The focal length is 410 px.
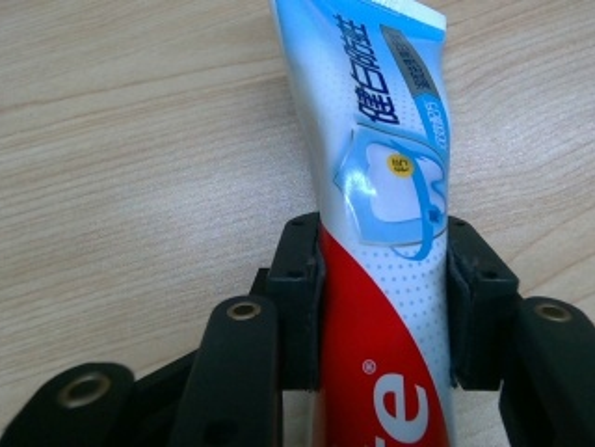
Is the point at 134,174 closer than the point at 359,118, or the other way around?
the point at 359,118

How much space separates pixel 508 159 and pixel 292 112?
69mm

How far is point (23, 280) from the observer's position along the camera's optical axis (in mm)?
127

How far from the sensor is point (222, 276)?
0.119m

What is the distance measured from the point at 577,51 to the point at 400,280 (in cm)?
10.9

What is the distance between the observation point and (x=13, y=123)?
0.468ft

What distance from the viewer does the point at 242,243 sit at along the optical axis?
121 millimetres

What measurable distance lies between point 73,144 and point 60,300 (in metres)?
0.050

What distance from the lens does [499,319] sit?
0.072 m

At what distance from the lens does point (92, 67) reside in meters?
0.145

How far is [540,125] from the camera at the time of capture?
11.9 centimetres

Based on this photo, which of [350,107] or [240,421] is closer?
[240,421]

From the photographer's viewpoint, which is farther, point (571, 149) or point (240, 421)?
point (571, 149)

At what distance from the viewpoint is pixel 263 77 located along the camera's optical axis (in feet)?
0.445

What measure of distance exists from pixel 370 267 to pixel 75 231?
96mm

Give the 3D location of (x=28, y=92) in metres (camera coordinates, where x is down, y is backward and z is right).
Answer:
(-0.045, -0.145, -0.091)

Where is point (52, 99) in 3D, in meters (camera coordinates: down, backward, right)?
(-0.042, -0.143, -0.082)

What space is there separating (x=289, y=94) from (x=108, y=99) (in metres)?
0.061

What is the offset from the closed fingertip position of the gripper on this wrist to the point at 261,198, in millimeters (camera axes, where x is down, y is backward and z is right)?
(-15, -12, -31)

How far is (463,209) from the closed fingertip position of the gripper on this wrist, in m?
0.031

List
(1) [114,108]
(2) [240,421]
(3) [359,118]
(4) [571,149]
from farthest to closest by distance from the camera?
(1) [114,108] > (4) [571,149] > (3) [359,118] > (2) [240,421]

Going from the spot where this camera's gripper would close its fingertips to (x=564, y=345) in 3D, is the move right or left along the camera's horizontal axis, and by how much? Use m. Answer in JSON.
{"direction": "right", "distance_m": 0.021}

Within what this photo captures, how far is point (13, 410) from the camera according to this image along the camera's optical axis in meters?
0.117

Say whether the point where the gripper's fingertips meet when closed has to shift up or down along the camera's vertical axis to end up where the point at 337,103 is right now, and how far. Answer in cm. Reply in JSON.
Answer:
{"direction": "up", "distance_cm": 3.3}

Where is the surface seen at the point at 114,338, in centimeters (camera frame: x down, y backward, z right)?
(3.2, -11.9, -5.1)

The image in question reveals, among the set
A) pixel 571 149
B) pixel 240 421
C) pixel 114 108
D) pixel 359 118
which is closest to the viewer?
pixel 240 421

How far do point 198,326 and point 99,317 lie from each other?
0.029 m
